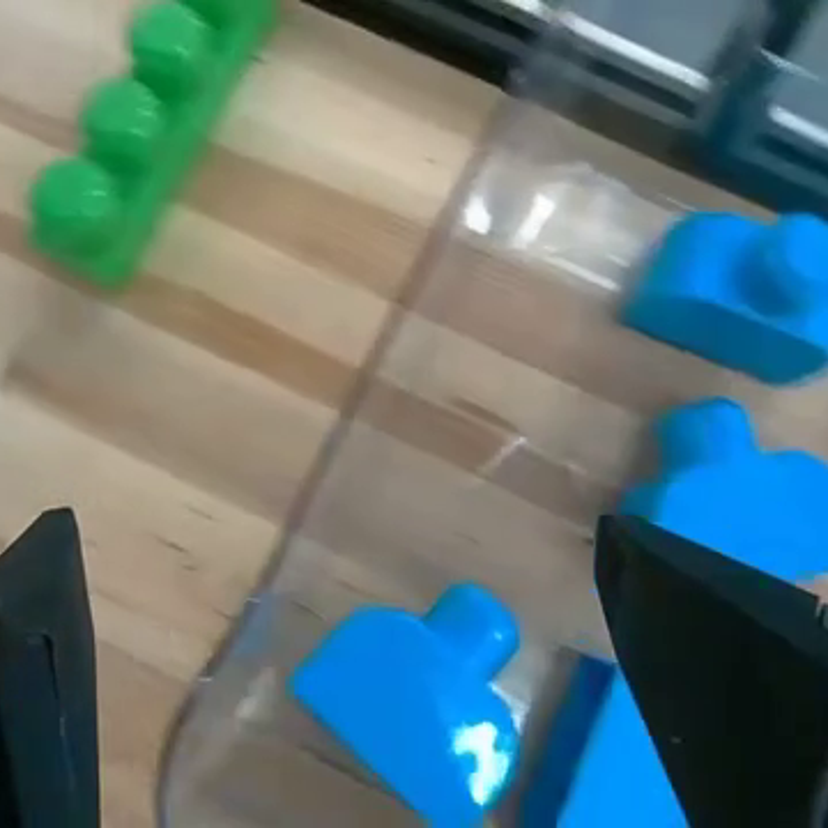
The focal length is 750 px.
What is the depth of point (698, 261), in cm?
23.8
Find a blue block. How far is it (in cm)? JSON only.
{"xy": [739, 297], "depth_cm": 23.3}
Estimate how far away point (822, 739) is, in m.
0.063
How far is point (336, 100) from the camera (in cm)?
28.2
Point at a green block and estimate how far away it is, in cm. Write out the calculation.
Pixel: (106, 192)
Endpoints: (95, 90), (201, 150)
Apparent span = √((201 - 95)² + (150 - 90)²) = 122 px
Physical span ≈ 4.1 cm
Distance from the camera = focal length × physical span / apparent span = 750 × 4.1 / 122 = 25.2 cm
